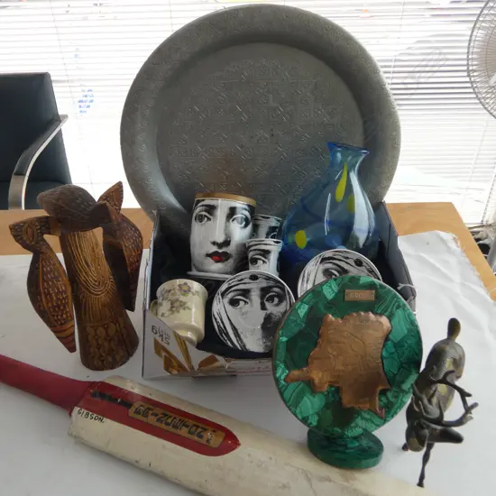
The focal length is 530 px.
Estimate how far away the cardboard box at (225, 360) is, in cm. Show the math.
Edge pixels: (143, 301), (416, 289)
Physical size ~ 41.1 cm
Size in the image = sqrt((416 - 143)**2 + (301 - 289)**2) = 273 px
Distance from the camera = focal length * physical size / size in the image = 530 * 41.1 / 273 = 79.8 cm
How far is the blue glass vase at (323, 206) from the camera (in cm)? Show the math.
Edge pixels: (329, 143), (328, 249)
Physical size ~ 15.9 cm
Size in the image = sqrt((329 - 328)**2 + (249 - 143)**2) = 106 px
Distance from the camera = focal length * physical size / size in the image = 530 * 15.9 / 106 = 79.5 cm
